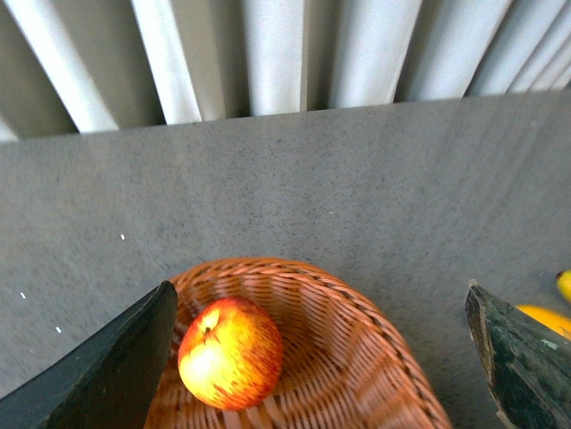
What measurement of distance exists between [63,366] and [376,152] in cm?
48.5

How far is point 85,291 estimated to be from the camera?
0.354 meters

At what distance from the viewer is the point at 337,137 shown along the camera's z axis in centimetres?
52.6

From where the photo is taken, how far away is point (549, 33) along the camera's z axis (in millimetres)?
509

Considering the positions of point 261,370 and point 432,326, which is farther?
point 432,326

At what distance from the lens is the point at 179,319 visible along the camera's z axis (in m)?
0.283

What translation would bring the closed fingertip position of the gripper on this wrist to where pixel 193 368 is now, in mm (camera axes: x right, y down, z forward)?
(-65, 70, 117)

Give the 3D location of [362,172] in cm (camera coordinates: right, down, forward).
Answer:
(10.4, -6.2, 47.4)

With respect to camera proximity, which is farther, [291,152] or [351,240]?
[291,152]

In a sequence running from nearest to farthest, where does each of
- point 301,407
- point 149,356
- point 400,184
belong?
point 149,356
point 301,407
point 400,184

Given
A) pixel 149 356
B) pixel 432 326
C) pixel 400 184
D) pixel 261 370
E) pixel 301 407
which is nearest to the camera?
pixel 149 356

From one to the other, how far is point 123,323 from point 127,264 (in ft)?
1.063

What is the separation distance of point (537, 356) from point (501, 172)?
0.488 m

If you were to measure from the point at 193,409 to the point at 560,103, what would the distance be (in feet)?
2.370

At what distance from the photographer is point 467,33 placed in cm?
48.9

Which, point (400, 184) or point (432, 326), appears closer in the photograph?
point (432, 326)

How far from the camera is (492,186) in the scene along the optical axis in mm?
465

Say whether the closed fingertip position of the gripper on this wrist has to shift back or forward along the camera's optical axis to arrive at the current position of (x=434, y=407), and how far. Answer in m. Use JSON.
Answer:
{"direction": "forward", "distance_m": 0.122}

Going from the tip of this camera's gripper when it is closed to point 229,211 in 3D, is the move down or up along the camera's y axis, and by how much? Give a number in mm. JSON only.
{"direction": "up", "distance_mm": 32}

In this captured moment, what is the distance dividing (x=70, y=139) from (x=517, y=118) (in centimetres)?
69.1

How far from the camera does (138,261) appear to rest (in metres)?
0.376

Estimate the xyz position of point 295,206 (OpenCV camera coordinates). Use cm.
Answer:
(1.3, -1.7, 43.3)

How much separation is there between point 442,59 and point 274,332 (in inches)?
19.27

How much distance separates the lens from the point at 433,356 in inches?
12.43

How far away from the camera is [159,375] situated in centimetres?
9.1

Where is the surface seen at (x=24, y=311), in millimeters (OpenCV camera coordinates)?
(-251, 88, 340)

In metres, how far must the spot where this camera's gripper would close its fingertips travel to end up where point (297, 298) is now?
0.195
